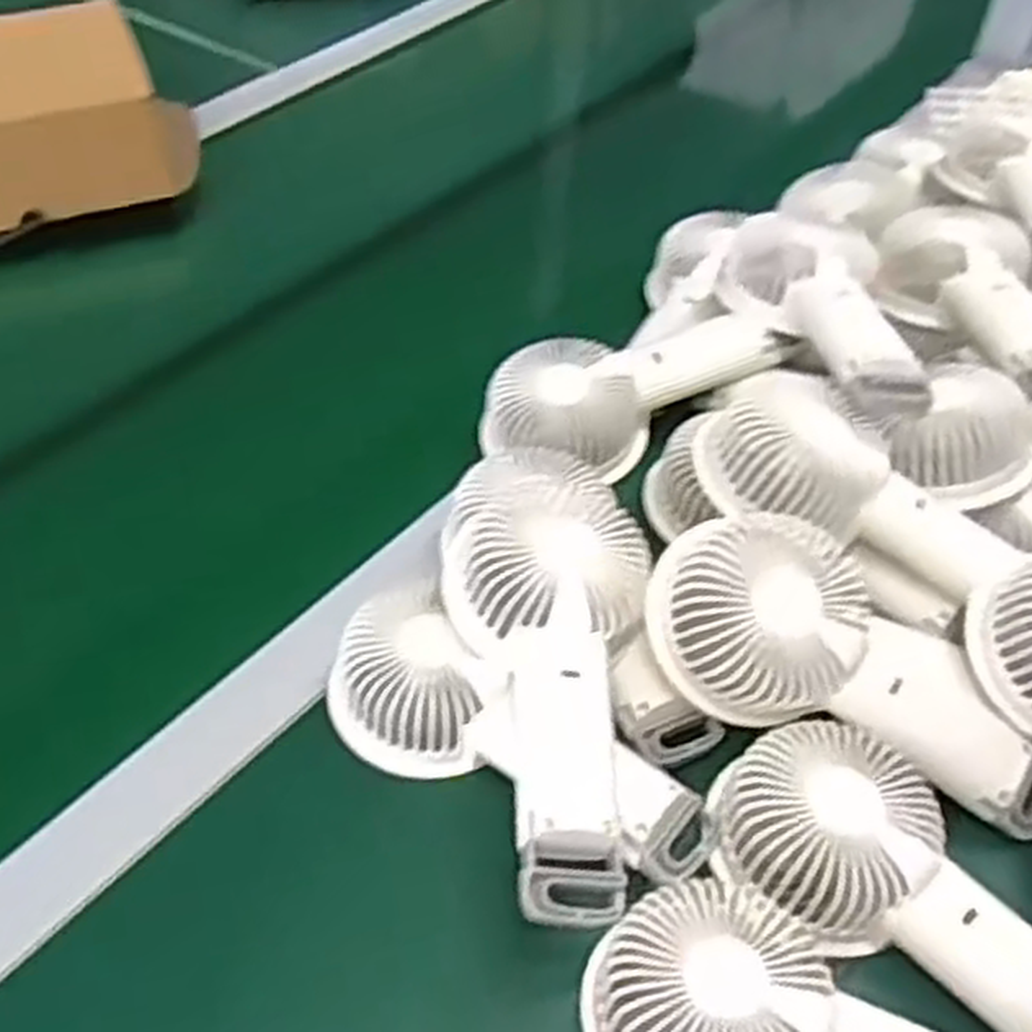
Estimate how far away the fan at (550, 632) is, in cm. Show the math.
Opposite edges: (565, 453), (532, 923)
Real size ≈ 19.7 cm
Apparent size = √((565 - 532)² + (923 - 453)²) = 471 px
Focal length ≈ 1130 px
Distance from the camera = focal length × real size / apparent size = 1130 × 19.7 / 471 = 47.3 cm
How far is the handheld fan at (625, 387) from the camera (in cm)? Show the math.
Opposite edges: (484, 395), (799, 352)
Real size ≈ 17.8 cm
Apparent size = √((799 - 484)² + (395 - 352)²) = 318 px
Distance from the camera = focal length × real size / apparent size = 1130 × 17.8 / 318 = 63.3 cm
